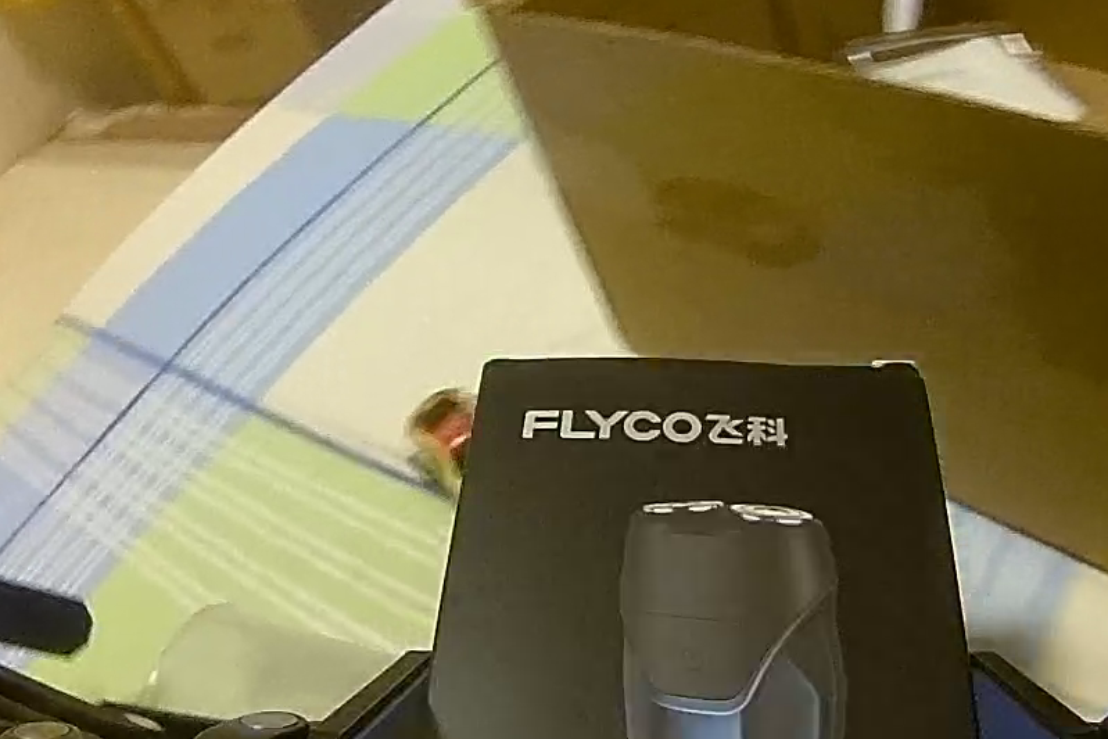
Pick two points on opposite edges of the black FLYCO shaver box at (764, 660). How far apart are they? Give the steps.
Physical span ~ 6.5 cm
Edge pixels: (436, 648), (966, 668)
Span in pixels = sqrt((966 - 436)**2 + (668 - 648)**2) = 530 px
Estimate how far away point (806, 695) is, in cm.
11.2
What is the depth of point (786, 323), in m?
0.253
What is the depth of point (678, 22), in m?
0.288
